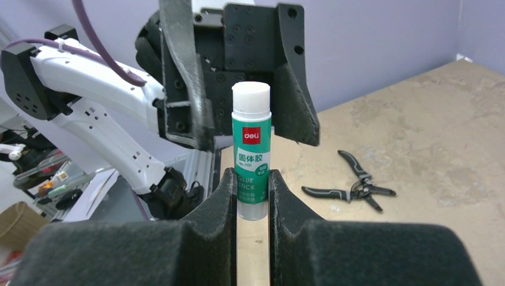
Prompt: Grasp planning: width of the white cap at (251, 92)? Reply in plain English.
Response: The white cap at (251, 92): about 1.7 centimeters.

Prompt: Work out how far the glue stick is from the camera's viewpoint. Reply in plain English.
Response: Around 11.8 centimeters.

